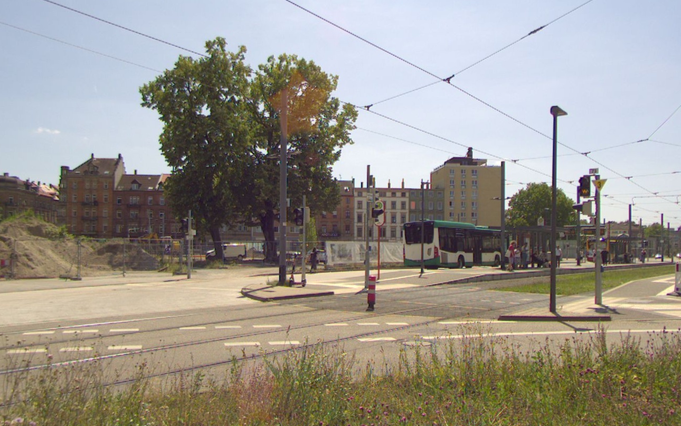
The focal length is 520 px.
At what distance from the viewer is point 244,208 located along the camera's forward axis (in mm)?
53010

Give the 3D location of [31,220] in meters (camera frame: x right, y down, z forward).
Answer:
(-24.41, 0.51, 39.26)

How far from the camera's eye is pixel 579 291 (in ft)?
59.8

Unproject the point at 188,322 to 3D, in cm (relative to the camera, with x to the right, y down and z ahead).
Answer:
(-296, 204, 981)

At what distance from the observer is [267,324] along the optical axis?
9763mm

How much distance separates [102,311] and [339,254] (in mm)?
26556

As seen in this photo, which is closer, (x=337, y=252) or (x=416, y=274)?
(x=416, y=274)

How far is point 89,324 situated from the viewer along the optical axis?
9.18 meters

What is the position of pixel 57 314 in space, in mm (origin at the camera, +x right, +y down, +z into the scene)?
(-5969, 2051, 10423)

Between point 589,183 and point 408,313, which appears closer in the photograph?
point 408,313

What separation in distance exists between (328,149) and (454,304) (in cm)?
4485

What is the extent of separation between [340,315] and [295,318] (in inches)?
46.4

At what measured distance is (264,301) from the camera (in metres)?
13.6

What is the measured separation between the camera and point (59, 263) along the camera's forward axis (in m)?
29.2

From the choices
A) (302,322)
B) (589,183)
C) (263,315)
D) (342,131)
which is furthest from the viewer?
(342,131)

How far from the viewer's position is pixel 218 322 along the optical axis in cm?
974

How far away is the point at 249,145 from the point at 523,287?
31.7 metres

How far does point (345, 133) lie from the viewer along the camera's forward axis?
2309 inches

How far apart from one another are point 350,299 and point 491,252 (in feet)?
91.5

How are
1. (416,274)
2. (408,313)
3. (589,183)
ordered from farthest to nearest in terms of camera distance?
(416,274), (589,183), (408,313)

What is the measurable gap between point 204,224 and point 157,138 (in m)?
10.3

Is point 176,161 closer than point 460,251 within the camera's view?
No

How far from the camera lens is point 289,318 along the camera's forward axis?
10.7 metres
